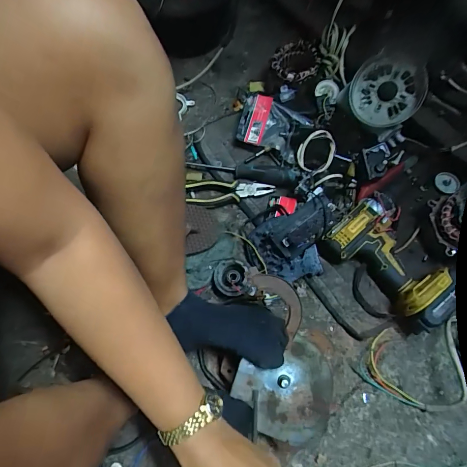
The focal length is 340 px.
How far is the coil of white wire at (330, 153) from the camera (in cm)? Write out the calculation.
Endpoints: (316, 130), (316, 174)
Actual span ≈ 7.9 cm
Apparent span = 174 - 130 = 44 px
Depth = focal length * actual span / apparent span = 340 * 7.9 / 44 = 61.0 cm
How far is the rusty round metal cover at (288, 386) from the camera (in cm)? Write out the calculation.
Endpoints: (296, 335), (296, 446)
Actual span ≈ 14.9 cm
Apparent span = 446 - 335 = 111 px
Depth = focal length * actual span / apparent span = 340 * 14.9 / 111 = 45.6 cm
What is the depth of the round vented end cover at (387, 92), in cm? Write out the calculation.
Endpoints: (348, 92), (427, 92)
Actual span ≈ 14.0 cm
Apparent span = 427 - 348 = 79 px
Depth = focal length * actual span / apparent span = 340 * 14.0 / 79 = 60.3 cm
